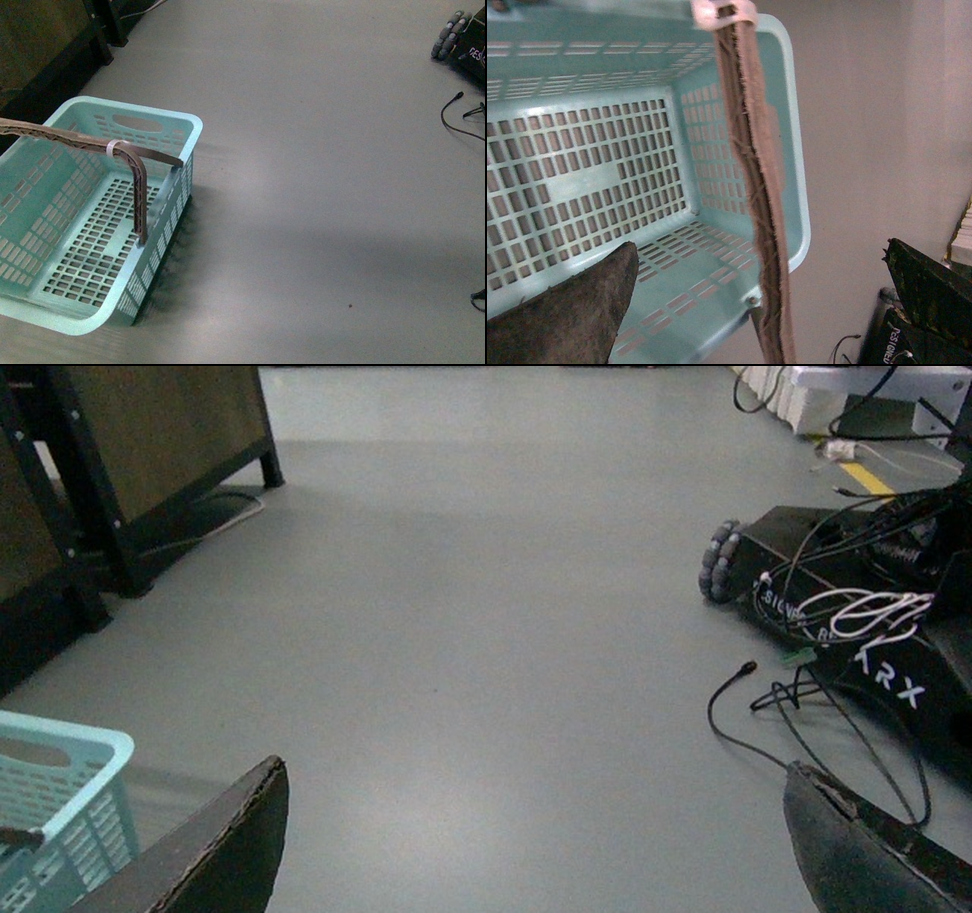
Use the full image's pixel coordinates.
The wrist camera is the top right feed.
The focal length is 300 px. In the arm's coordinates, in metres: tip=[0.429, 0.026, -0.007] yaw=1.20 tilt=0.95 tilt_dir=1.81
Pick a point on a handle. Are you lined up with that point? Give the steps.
Handle: pixel (752, 174)
Spot straight below the gripper: (499, 192)
Gap right in the picture ≈ 0.020 m
Gap up in the picture ≈ 0.026 m
Picture right, in the arm's axes = (cos(yaw), sin(yaw)) = (cos(1.20), sin(1.20)) = (0.362, 0.932)
Picture up, in the arm's axes = (-sin(yaw), cos(yaw)) = (-0.932, 0.362)
Move = gap right · picture right + gap up · picture up = 0.020 · (0.362, 0.932) + 0.026 · (-0.932, 0.362) = (-0.017, 0.028) m
Target = tip + move = (0.429, 0.026) + (-0.017, 0.028) = (0.412, 0.054) m
Distance to move = √((-0.017)² + 0.028²) = 0.033 m
Lined up (within 0.02 m)? 0.033 ≥ 0.02, so no
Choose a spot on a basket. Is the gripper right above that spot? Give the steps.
Basket: pixel (587, 181)
Spot straight below the gripper: (499, 192)
Gap right in the picture ≈ 0.086 m
Gap up in the picture ≈ 0.012 m
Picture right, in the arm's axes = (cos(yaw), sin(yaw)) = (cos(1.20), sin(1.20)) = (0.362, 0.932)
Picture up, in the arm's axes = (-sin(yaw), cos(yaw)) = (-0.932, 0.362)
Move = gap right · picture right + gap up · picture up = 0.086 · (0.362, 0.932) + 0.012 · (-0.932, 0.362) = (0.020, 0.084) m
Target = tip + move = (0.429, 0.026) + (0.020, 0.084) = (0.449, 0.110) m
Distance to move = √(0.020² + 0.084²) = 0.086 m
Lined up (within 0.02 m)? 0.086 ≥ 0.02, so no
